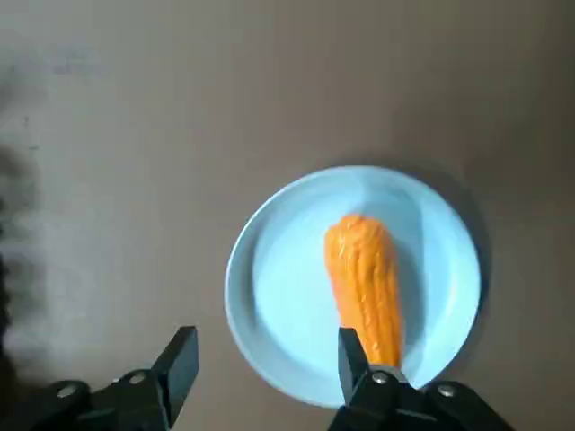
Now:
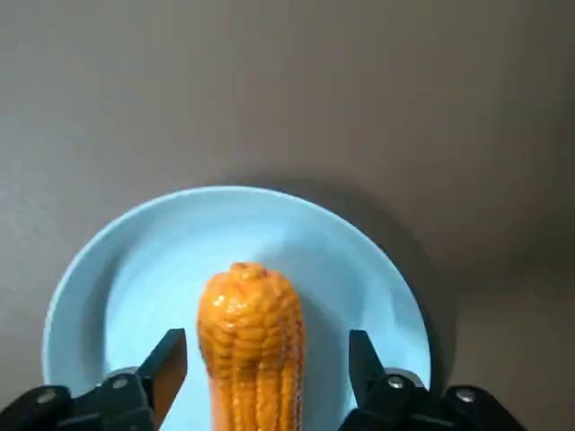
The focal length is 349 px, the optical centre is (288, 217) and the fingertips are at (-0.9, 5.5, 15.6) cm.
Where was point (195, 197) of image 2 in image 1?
[309, 181]
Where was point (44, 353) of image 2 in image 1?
[226, 291]
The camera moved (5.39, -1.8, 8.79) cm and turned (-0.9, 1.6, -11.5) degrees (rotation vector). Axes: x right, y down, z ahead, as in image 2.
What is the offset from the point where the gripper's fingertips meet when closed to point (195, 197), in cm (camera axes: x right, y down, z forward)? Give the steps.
Match in image 1: (309, 181)
Lens distortion: small
Without the rotation = (309, 181) rotated by (0.9, -1.6, 11.5) degrees = (307, 179)
Disparity in x = 307 - 195 = 112 px
Pixels from centre = 307 - 288 = 19 px
Depth = (focal length × move right - pixels from centre × move ahead) / disparity = (349 × 5.39 - 19 × 8.79) / 112 = (1881.11 - 167.01) / 112 = 1714.1 / 112 = 15.3 cm
Right of the camera = (x - centre x) × depth / focal length = (195 - 288) × 15.3 / 349 = -4.1 cm
Down from the camera = (y - centre y) × depth / focal length = (197 - 217) × 15.3 / 349 = -0.9 cm
Offset = (right, down, depth) - fingertips = (-4.1, -0.9, 15.3) - (-0.9, 5.5, 15.6) = (-3.2, -6.4, -0.3) cm
Between the fingers? no
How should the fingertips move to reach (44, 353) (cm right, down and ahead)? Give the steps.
Match in image 1: (226, 291)
Lens distortion: small
Without the rotation = (226, 291) rotated by (0.9, -1.6, 11.5) degrees = (203, 271)
Disparity in x = 203 - 44 = 159 px
Pixels from centre = 203 - 288 = -85 px
Depth = (focal length × move right - pixels from centre × move ahead) / disparity = (349 × 5.39 - (-85) × 8.79) / 159 = (1881.11 - (-747.15)) / 159 = 2628.26 / 159 = 16.5 cm
Right of the camera ≈ -11.7 cm
Down from the camera ≈ 6.5 cm
Offset = (right, down, depth) - fingertips = (-11.7, 6.5, 16.5) - (-0.9, 5.5, 15.6) = (-10.8, 1.0, 0.9) cm
Between the fingers? no
